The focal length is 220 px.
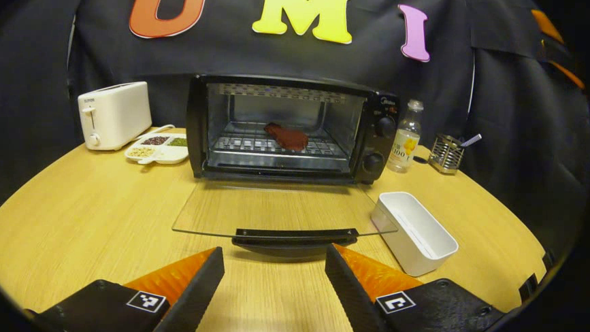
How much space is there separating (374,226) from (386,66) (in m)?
0.636

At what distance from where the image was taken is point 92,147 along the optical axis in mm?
338

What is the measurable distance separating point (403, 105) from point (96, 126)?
941 mm

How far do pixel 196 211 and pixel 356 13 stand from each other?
790 millimetres

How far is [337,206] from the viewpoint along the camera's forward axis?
32.9 cm

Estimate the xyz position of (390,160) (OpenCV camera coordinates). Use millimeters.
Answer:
(218, -13, 458)

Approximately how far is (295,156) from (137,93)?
445 mm

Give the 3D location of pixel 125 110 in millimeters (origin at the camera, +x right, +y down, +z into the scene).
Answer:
(-389, -144, 374)

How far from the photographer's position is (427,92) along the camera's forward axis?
0.698 metres

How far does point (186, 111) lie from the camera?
0.274m

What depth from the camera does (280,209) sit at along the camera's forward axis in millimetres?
306

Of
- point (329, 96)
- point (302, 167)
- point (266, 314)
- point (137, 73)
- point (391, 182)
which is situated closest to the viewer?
point (266, 314)

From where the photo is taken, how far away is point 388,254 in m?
0.240

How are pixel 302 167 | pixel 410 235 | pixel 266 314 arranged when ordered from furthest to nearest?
pixel 302 167, pixel 410 235, pixel 266 314

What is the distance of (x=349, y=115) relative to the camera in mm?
365

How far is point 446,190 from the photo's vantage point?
41.0 cm

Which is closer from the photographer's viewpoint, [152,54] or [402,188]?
[402,188]

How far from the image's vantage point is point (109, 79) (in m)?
0.465

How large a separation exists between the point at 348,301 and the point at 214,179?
30.6 cm

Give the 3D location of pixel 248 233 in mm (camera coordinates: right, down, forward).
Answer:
(-46, 78, 209)

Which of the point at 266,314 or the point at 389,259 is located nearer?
the point at 266,314

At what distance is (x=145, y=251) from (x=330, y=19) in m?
0.799

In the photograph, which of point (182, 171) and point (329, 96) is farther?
point (182, 171)
